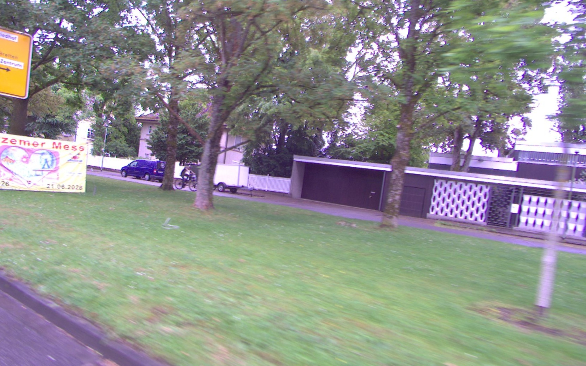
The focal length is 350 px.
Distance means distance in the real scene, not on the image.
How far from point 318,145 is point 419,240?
21.7m

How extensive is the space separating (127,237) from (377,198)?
23.5 metres

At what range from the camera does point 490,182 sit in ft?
75.6

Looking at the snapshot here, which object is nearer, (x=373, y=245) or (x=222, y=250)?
(x=222, y=250)

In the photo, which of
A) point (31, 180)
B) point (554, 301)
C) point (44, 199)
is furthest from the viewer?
point (31, 180)

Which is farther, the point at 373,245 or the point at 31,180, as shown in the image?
the point at 31,180

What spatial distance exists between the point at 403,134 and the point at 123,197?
33.7 ft

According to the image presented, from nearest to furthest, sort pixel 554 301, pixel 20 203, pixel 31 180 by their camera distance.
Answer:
pixel 554 301 → pixel 20 203 → pixel 31 180

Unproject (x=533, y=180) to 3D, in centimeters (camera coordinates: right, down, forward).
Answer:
(1463, -12, 2194)

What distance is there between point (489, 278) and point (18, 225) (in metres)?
8.91

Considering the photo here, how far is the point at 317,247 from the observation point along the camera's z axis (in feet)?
24.7

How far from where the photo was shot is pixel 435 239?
1075 centimetres

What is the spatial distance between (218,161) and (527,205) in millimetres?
20009

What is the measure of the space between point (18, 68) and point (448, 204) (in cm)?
2613

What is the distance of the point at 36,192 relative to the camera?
37.4ft

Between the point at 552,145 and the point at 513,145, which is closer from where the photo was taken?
the point at 552,145

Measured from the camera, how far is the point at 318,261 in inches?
247

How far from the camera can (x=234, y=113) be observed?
35.2 ft

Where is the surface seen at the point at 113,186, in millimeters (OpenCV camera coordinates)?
(-8888, 176, 16921)

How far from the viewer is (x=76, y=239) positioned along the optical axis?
5.99m

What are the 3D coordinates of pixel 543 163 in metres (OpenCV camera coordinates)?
(18.54, -1.34, 26.85)

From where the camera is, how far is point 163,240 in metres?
6.53

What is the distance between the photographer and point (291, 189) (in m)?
29.0
